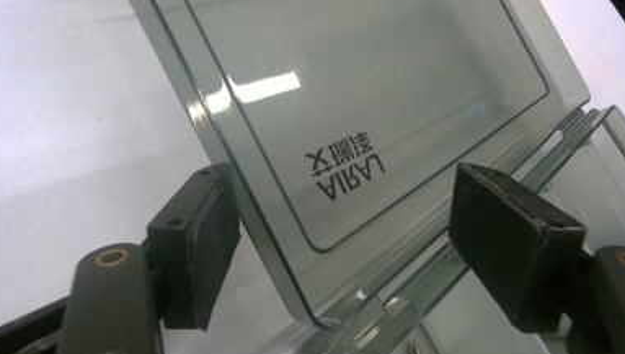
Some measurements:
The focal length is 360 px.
Q1. How far does the spot at pixel x=155, y=59 lie from the point of view of this shot?
A1. Approx. 11.2 cm.

Q2. Looking at this photo, what's the depth of the spot at pixel x=43, y=157?
A2. Approx. 9.8 cm.

Q3. What distance is the spot at pixel x=160, y=103 from the camera at?
A3. Approx. 11.9 cm.

Q4. Checking: how far is the spot at pixel x=434, y=307 from my camera right now?
A4. Approx. 12.3 cm.

Q5. distance the spot at pixel x=124, y=177 and the spot at pixel x=43, y=157
A5. Approx. 2.1 cm.

Q6. How far into the scene is the spot at pixel x=106, y=116, counting from the camera?
A6. Approx. 10.9 cm.

